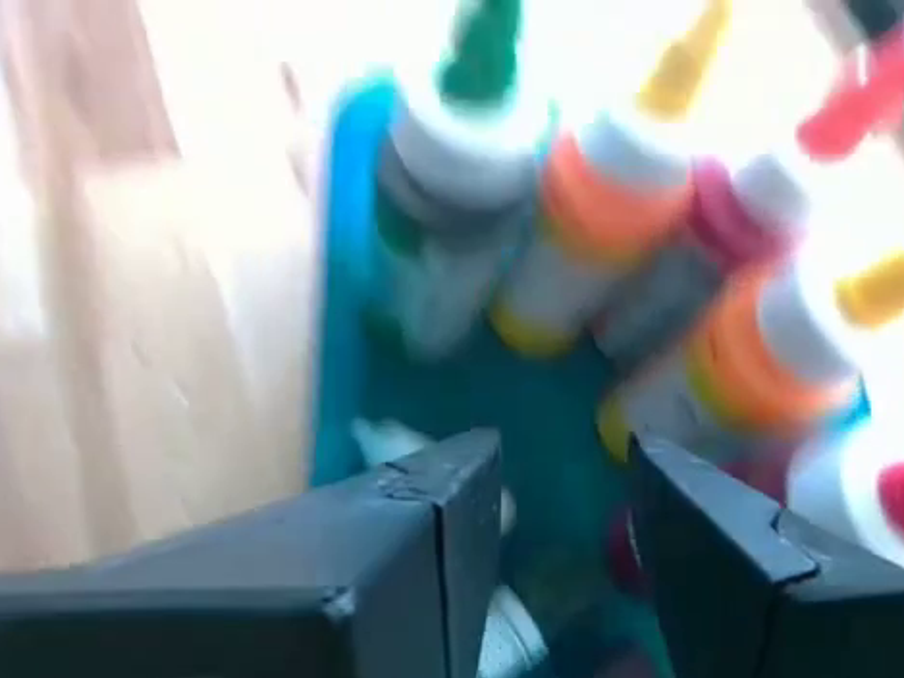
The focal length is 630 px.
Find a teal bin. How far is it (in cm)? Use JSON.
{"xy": [529, 397], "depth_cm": 20.0}
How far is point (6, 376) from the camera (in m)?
0.166
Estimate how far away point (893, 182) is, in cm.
28.3
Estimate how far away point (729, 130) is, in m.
0.269
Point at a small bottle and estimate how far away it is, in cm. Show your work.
Pixel: (613, 191)
Opposite edges: (574, 133), (675, 223)
Span in the image = √((675 − 574)² + (223 − 133)²) = 135 px
Actual span ≈ 3.0 cm
Distance = focal length × actual span ÷ span in the image = 630 × 3.0 ÷ 135 = 14.0 cm
